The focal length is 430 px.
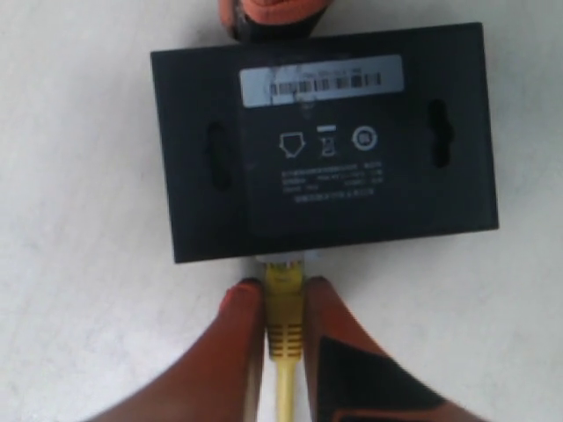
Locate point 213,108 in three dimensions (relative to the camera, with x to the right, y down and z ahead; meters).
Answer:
(-0.015, -0.019, 0.097)

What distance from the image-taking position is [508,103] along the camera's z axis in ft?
0.44

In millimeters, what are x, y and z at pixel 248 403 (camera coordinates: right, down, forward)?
(-6, 38, 78)

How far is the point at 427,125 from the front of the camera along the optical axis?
3.84 inches

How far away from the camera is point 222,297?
0.13 m

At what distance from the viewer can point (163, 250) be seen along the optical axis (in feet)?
0.42

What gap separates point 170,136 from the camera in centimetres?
9.8

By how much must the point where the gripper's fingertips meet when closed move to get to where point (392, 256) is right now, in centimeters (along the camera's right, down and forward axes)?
(3.3, -1.2, 1.2)

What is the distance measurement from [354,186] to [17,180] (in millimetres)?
98

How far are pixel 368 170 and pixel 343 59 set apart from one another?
0.03 meters

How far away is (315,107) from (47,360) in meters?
0.11

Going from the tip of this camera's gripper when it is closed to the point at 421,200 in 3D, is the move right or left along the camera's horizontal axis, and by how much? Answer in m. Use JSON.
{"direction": "right", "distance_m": 0.030}

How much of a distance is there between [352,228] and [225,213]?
1.14 inches

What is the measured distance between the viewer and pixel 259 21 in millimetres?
95

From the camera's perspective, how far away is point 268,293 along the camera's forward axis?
11.4 centimetres

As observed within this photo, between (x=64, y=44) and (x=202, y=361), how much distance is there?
10.2cm

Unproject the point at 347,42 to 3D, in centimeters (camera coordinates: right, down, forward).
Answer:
(1.5, -3.3, 9.7)

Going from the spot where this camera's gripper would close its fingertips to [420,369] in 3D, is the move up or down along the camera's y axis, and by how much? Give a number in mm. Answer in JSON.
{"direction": "down", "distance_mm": 22}

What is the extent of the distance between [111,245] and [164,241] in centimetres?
1.6

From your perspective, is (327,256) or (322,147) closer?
(322,147)

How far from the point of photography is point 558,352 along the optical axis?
0.14 meters

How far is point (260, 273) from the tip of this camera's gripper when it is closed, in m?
0.01

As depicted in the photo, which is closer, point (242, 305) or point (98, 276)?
point (242, 305)

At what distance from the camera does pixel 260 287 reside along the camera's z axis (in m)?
0.11

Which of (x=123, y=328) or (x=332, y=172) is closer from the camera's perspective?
(x=332, y=172)
